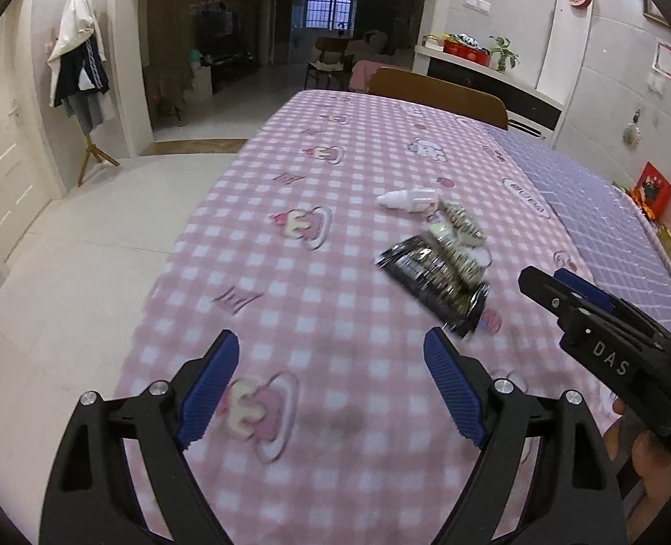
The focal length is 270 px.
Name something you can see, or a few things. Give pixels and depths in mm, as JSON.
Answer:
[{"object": "pink checked tablecloth", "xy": [285, 296], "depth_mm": 189}, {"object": "black foil wrapper", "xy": [434, 285], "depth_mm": 197}]

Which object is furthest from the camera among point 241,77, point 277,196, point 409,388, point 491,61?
point 241,77

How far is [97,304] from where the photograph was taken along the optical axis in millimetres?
857

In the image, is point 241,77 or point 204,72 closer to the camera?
point 204,72

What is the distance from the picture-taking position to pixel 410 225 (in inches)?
9.97

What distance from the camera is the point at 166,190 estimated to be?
1.402 m

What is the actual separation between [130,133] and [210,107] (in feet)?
4.127

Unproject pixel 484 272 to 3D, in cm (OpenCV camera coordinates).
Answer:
(13.5, 0.2, 22.4)

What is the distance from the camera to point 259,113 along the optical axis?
92.17 inches

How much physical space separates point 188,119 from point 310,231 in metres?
2.917

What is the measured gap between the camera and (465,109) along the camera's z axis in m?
0.611

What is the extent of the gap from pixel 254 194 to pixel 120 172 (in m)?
2.153

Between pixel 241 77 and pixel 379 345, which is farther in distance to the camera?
pixel 241 77

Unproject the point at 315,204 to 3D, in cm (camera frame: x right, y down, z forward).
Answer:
(-1.9, -6.5, 25.9)

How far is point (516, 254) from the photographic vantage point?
0.247m

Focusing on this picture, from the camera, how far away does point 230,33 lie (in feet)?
9.305

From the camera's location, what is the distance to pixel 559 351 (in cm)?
17.4

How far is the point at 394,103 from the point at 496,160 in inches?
11.09
